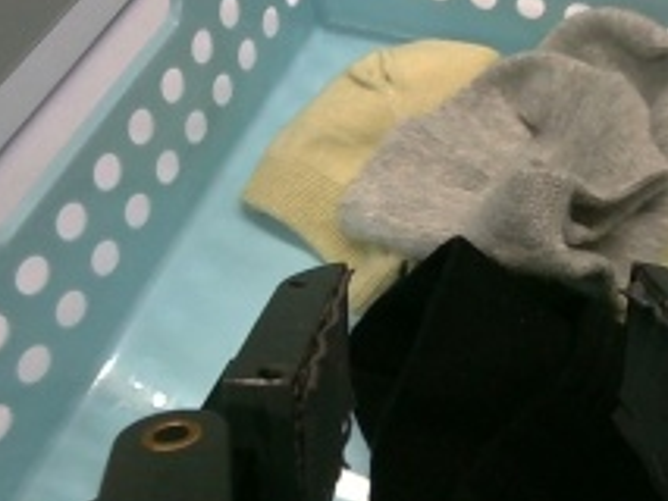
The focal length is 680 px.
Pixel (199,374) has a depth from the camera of 7.0 in.
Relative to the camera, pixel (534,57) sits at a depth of 6.5 in.
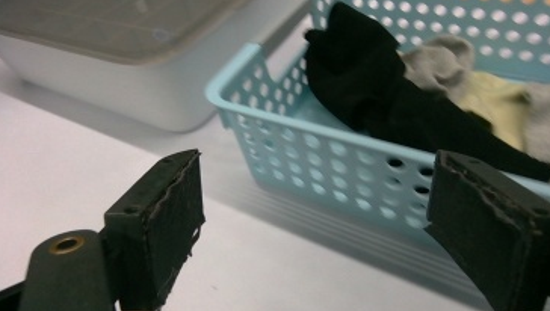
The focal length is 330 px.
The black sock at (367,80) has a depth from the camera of 9.7 in.
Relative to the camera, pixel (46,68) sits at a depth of 12.8 in.
